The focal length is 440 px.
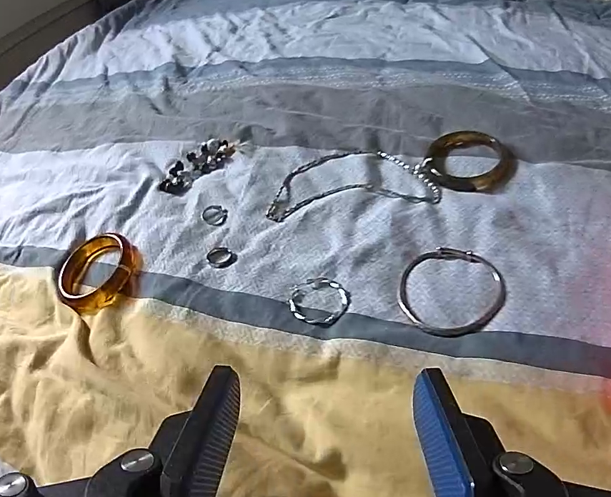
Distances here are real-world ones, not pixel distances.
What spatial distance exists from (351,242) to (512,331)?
135mm

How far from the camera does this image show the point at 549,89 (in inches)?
17.99

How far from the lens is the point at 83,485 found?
71mm

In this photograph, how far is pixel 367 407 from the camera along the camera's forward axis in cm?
23.4

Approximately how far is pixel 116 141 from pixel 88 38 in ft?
2.42

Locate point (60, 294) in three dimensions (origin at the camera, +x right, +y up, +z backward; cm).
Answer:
(-21.1, -3.7, -33.5)

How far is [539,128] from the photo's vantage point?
392mm

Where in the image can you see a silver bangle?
(453, 294)

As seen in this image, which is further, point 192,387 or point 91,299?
point 91,299

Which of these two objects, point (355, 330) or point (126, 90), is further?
point (126, 90)

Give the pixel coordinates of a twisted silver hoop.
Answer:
[319,302]

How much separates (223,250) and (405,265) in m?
0.14

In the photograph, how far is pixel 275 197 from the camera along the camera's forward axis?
0.38m

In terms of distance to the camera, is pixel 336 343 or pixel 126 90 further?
pixel 126 90

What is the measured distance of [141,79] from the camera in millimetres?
680

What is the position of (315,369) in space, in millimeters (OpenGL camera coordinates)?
(6, -73, -260)

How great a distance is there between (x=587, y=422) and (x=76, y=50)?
123.6 centimetres

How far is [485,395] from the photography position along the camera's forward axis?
224 millimetres

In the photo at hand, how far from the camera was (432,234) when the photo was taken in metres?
0.32
